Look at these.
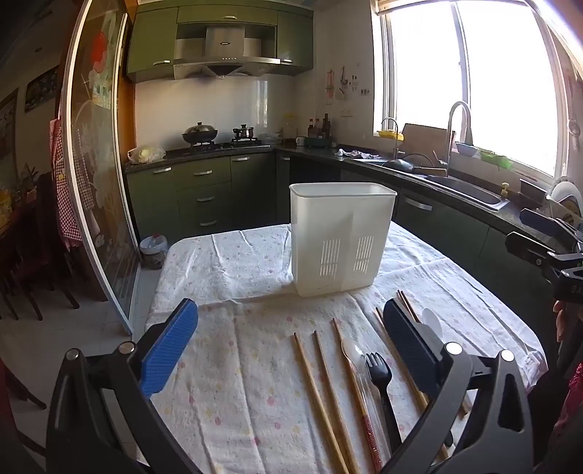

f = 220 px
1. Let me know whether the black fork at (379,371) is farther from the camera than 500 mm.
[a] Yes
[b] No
b
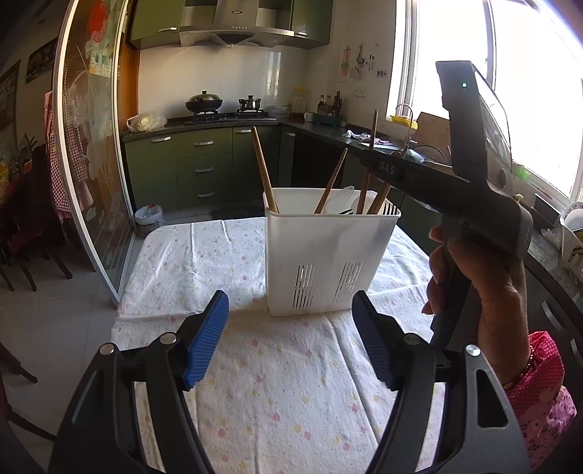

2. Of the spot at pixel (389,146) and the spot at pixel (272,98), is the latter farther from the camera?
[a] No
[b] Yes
b
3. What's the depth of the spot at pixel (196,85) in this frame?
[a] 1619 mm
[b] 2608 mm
a
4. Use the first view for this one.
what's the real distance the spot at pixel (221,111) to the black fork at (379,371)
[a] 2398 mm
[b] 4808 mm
a
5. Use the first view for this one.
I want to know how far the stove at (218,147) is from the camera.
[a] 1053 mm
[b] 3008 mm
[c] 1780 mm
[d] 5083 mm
c
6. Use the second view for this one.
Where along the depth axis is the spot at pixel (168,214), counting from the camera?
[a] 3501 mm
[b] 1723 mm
b
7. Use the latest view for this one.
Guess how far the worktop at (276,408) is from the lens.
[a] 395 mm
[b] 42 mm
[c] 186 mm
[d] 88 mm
c
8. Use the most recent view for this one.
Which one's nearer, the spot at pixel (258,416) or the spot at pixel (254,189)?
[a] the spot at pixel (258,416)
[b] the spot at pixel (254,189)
a
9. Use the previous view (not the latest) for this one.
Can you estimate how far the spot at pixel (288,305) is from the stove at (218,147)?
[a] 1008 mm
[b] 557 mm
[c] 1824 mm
c
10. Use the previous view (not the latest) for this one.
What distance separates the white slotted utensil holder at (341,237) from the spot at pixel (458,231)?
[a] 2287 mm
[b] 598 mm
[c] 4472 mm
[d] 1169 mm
b
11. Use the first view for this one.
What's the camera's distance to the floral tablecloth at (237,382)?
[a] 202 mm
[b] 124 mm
a
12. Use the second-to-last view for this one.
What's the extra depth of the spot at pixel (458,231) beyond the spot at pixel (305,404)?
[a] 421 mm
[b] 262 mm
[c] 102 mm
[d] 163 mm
a
